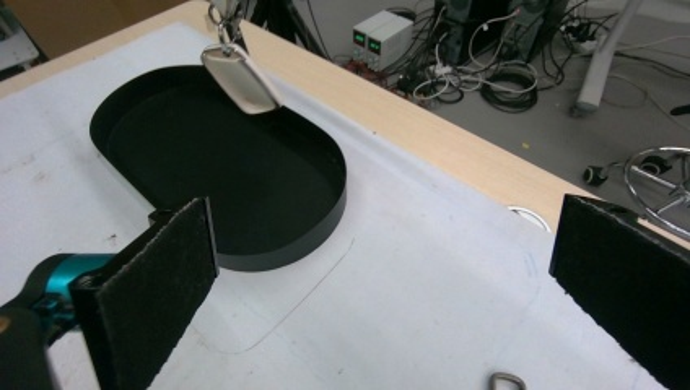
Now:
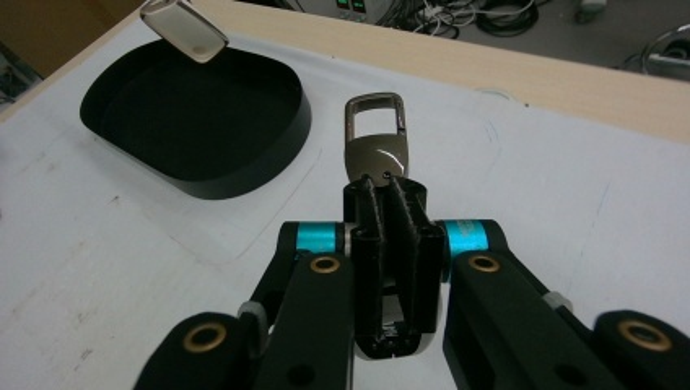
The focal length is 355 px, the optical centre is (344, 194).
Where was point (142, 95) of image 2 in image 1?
[161, 117]
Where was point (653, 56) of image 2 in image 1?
[634, 167]
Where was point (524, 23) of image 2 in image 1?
[524, 103]
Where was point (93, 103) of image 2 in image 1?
[106, 115]
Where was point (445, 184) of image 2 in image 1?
[482, 315]
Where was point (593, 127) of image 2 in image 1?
hidden
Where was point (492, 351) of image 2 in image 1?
on the gripper
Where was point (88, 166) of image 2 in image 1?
[85, 187]
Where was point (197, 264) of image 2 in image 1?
[200, 346]
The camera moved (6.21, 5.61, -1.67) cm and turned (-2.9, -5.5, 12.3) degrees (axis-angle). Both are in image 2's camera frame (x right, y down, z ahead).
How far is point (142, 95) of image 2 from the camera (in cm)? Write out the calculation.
Match in image 1: (161, 117)
Lens distortion: small
Without the rotation = (161, 117) rotated by (2.9, 5.5, -12.3) degrees = (187, 138)
Disparity in x = 187 − 142 = 45 px
Pixels from centre = 187 − 344 = -157 px
Depth = (focal length × move right − pixels from centre × move ahead) / disparity = (355 × 6.21 − (-157) × (-1.67)) / 45 = (2204.55 − 262.19) / 45 = 1942.36 / 45 = 43.2 cm
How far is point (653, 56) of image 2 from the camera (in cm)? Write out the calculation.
Match in image 1: (634, 167)
Lens distortion: small
Without the rotation = (634, 167) rotated by (2.9, 5.5, -12.3) degrees = (683, 74)
Disparity in x = 683 − 653 = 30 px
Pixels from centre = 683 − 344 = 339 px
Depth = (focal length × move right − pixels from centre × move ahead) / disparity = (355 × 6.21 − 339 × (-1.67)) / 30 = (2204.55 − (-566.13)) / 30 = 2770.68 / 30 = 92.4 cm
